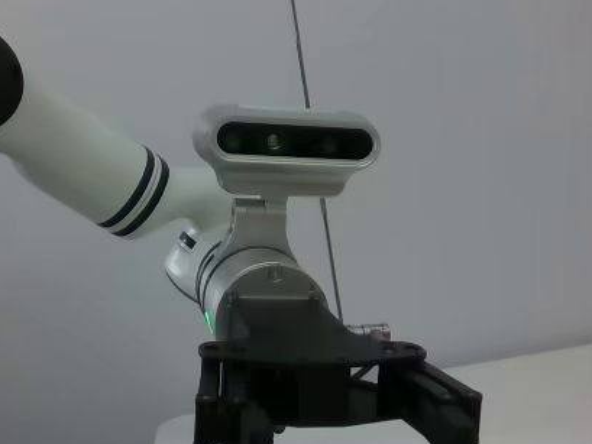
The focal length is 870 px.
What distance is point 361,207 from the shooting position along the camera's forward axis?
2.843ft

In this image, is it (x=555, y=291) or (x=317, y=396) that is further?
(x=555, y=291)

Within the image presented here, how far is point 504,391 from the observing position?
77.9cm

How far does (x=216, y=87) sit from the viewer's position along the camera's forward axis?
839mm

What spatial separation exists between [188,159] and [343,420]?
1.675 feet

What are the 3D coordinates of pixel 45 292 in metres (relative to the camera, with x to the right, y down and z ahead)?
(-0.240, 0.068, 0.838)

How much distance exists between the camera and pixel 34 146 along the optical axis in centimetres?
47.8

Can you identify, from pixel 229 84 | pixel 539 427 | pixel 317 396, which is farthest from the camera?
pixel 229 84

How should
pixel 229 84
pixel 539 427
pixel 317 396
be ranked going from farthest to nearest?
pixel 229 84
pixel 539 427
pixel 317 396

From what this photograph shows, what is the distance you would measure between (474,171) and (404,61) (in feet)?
0.424

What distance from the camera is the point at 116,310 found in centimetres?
84.7

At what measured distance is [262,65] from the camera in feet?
2.768

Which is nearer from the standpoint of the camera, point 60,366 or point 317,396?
point 317,396

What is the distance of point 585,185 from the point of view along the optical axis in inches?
35.08

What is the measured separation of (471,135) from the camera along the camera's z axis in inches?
34.42

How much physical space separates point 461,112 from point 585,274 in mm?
206

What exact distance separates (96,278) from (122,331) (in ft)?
0.190

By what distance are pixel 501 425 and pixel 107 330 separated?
377mm

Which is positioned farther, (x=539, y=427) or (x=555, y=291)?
(x=555, y=291)

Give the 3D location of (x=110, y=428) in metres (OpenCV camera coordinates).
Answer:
(-0.180, 0.200, 0.854)

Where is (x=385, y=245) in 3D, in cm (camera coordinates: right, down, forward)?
(8.9, 2.3, 87.3)

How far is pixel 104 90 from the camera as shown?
826 mm

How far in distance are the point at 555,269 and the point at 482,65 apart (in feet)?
0.709
